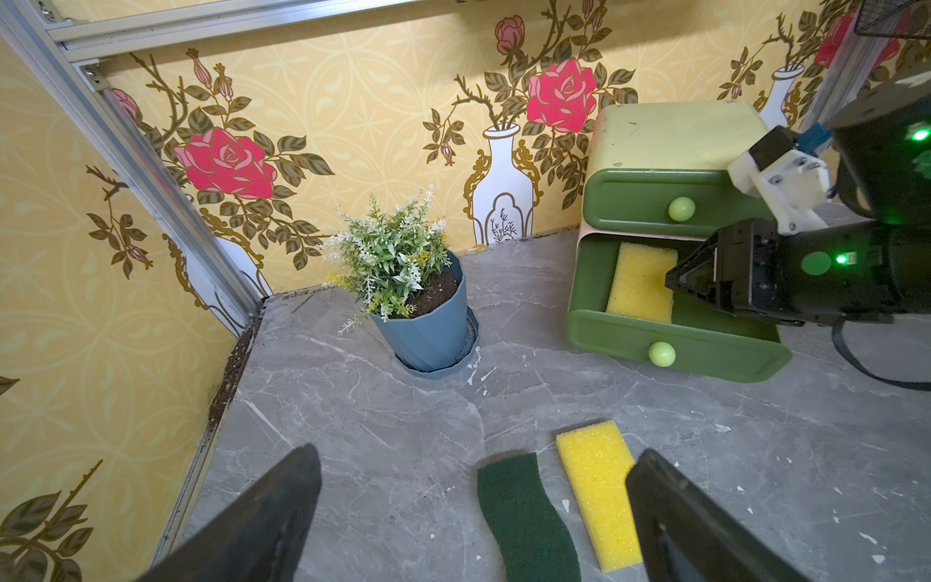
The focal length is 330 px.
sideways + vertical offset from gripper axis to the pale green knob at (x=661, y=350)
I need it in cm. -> right: 18.3 cm; down: 10.5 cm
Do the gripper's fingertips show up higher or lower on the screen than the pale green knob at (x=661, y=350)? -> lower
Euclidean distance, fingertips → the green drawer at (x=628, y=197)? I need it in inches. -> 12.3 in
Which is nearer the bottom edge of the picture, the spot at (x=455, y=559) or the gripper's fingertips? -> the spot at (x=455, y=559)
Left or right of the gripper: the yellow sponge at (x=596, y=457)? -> right
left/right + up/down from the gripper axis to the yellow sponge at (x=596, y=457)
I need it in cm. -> right: 13.6 cm; down: 22.2 cm
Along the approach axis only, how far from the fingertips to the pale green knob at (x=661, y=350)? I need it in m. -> 0.186 m
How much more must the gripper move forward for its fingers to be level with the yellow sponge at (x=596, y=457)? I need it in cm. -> 16.6 cm
